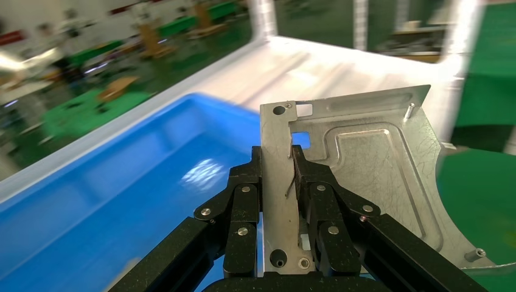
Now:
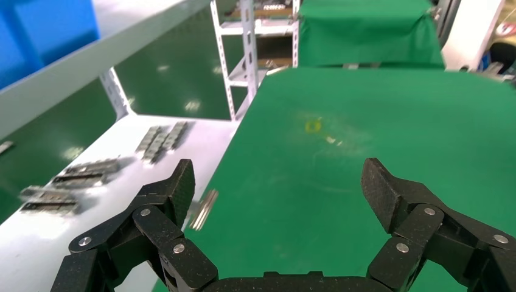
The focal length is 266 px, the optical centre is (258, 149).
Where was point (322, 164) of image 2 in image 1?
out of view
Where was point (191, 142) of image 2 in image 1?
hidden
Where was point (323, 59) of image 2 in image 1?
[487, 117]
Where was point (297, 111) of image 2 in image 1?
[490, 213]
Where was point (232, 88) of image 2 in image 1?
hidden
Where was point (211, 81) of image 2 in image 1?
hidden
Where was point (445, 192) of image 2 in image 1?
out of view
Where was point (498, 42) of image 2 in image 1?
out of view
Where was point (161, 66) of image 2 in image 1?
hidden
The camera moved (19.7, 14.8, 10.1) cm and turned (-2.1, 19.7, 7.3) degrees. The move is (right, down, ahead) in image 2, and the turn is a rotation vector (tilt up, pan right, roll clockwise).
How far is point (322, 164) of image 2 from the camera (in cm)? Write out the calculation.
Same point in image 1: out of view, so can't triangulate
Estimated depth ≈ 45.6 cm
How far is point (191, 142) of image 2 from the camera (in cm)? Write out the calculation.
Same point in image 1: hidden, so can't triangulate
Estimated depth ≈ 68.9 cm
